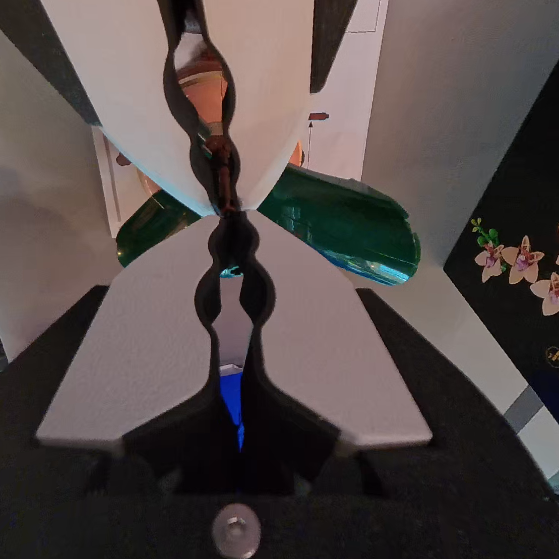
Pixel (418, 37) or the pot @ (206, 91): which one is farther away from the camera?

Pixel (418, 37)

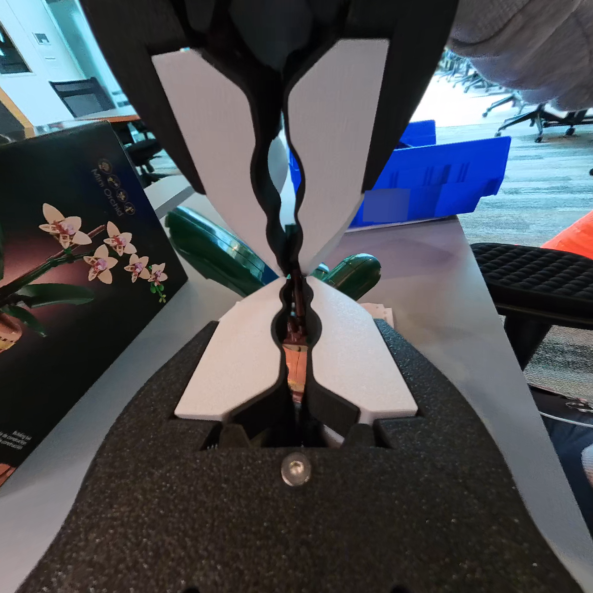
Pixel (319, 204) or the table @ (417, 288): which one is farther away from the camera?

The table @ (417, 288)

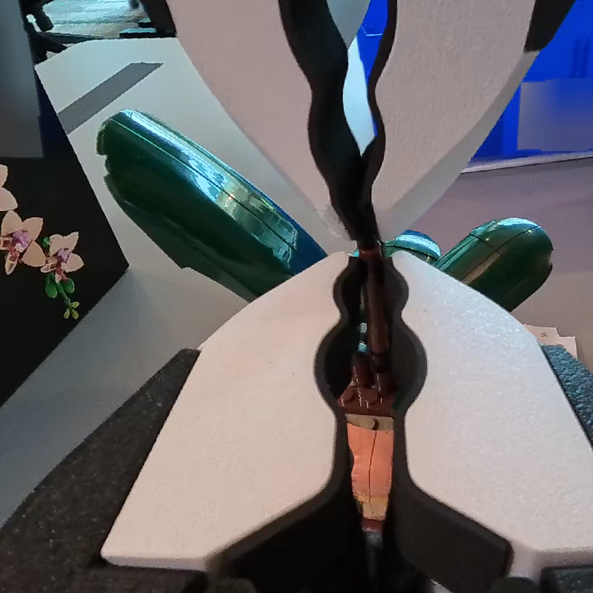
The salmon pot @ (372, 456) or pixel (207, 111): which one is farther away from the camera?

Pixel (207, 111)

